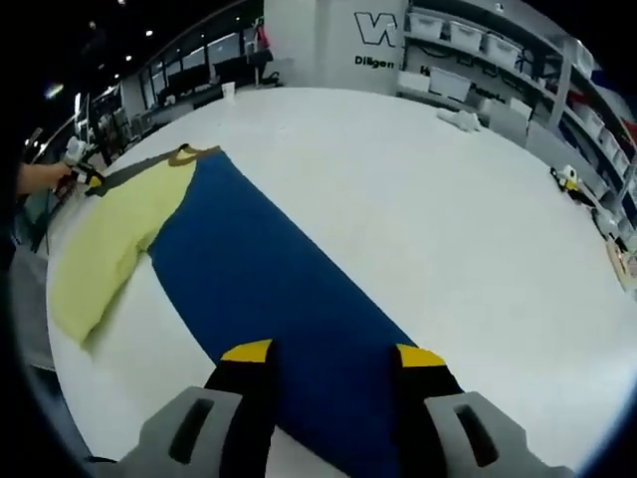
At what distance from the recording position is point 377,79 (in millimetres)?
1757

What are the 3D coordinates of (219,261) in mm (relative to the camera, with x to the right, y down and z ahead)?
(-90, 9, 156)

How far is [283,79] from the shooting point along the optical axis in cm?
168.7

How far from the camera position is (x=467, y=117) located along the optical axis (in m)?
0.424

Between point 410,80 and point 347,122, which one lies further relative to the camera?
point 410,80

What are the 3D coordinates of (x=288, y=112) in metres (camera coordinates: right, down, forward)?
(-0.106, -0.351, 0.446)

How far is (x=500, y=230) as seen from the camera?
19.6 cm

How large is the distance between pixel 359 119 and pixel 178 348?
1.620ft

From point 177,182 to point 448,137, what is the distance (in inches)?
21.22

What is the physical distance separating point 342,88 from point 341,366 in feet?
9.068

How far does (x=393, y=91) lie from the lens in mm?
1799

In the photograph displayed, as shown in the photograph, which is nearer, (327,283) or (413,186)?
(327,283)

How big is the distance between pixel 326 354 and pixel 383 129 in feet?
1.334

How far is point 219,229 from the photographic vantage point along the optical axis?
182mm

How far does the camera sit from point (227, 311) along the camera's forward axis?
12.8 centimetres

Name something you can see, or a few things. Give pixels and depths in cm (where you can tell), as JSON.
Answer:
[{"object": "yellow sleeve", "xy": [106, 244]}, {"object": "blue panel", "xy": [269, 290], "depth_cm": 13.9}]

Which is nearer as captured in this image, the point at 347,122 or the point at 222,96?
the point at 347,122

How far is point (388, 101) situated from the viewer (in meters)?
0.595
